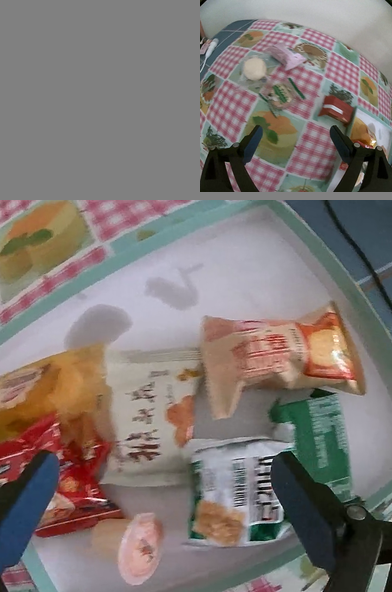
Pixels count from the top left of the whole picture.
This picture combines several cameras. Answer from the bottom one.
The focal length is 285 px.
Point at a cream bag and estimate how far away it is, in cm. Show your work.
Location: (152, 416)
Edges: (150, 484), (154, 351)
Span in the image = sqrt((154 - 150)^2 + (484 - 351)^2) = 133 px
Physical span ≈ 8.1 cm
Distance = focal length * physical span / span in the image = 285 * 8.1 / 133 = 17.4 cm
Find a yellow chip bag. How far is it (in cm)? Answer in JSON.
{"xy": [47, 389], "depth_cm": 15.6}
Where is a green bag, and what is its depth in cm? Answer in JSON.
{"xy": [318, 435], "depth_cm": 13.7}
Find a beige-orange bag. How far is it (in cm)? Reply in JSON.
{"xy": [273, 356], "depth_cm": 13.7}
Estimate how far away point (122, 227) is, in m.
0.23
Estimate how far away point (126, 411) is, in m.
0.17
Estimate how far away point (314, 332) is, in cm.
14.2
